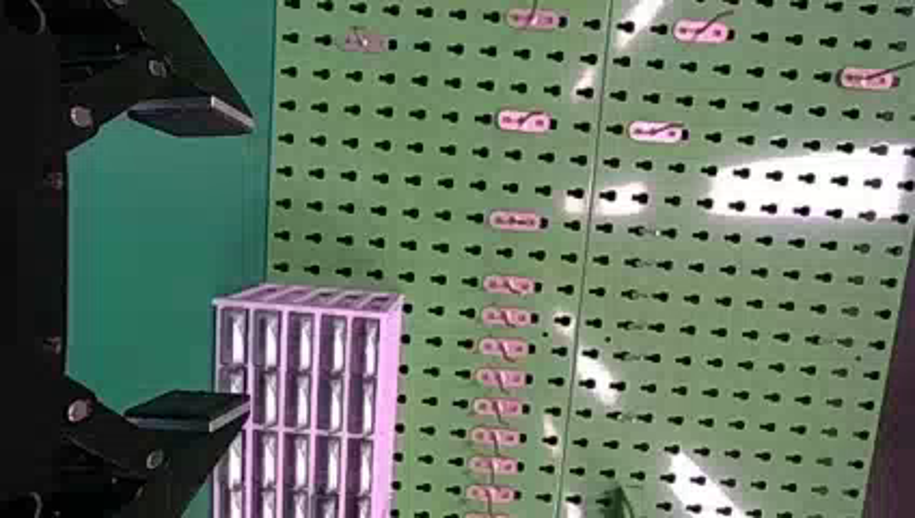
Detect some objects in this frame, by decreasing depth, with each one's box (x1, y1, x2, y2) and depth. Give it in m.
pink pegboard hook: [466, 486, 516, 505], 0.764 m
pink pegboard hook: [468, 458, 518, 475], 0.759 m
pink pegboard hook: [470, 427, 520, 447], 0.757 m
pink pegboard hook: [473, 397, 522, 419], 0.748 m
pink pegboard hook: [475, 369, 527, 391], 0.744 m
pink pegboard hook: [479, 337, 531, 363], 0.738 m
pink pegboard hook: [481, 306, 535, 328], 0.733 m
pink pegboard hook: [483, 276, 537, 296], 0.727 m
green pegboard: [270, 0, 915, 518], 0.718 m
pink pegboard hook: [490, 212, 546, 231], 0.718 m
pink pegboard hook: [496, 110, 552, 134], 0.701 m
pink pegboard hook: [628, 121, 688, 145], 0.701 m
pink pegboard hook: [341, 26, 388, 54], 0.693 m
pink pegboard hook: [839, 67, 900, 91], 0.683 m
pink pegboard hook: [673, 19, 734, 45], 0.683 m
pink storage organizer: [214, 285, 404, 518], 0.590 m

